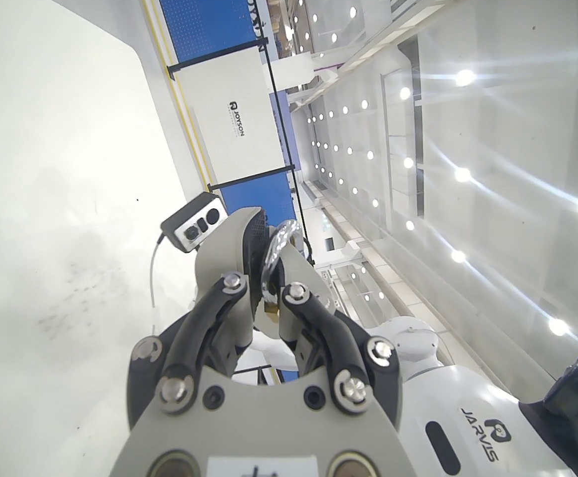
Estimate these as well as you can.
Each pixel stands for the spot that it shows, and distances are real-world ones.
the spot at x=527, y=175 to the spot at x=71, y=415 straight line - 8.4m
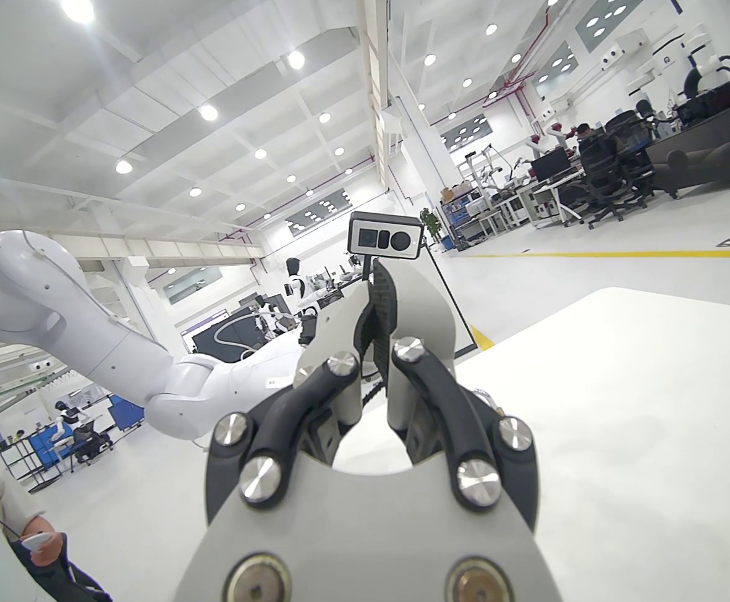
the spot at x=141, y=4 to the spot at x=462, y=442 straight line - 4.0m
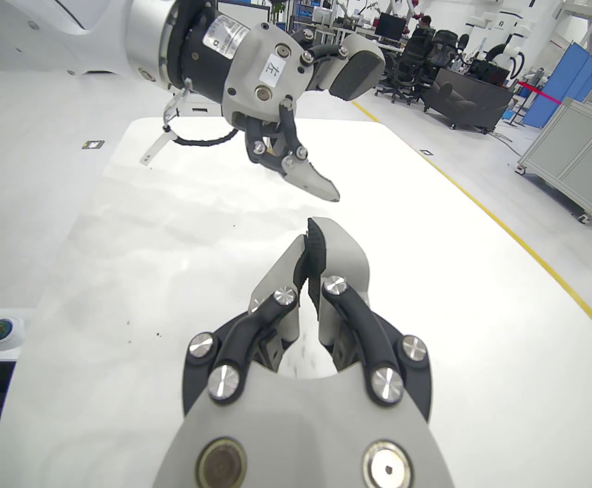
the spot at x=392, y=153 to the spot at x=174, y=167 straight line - 0.4m
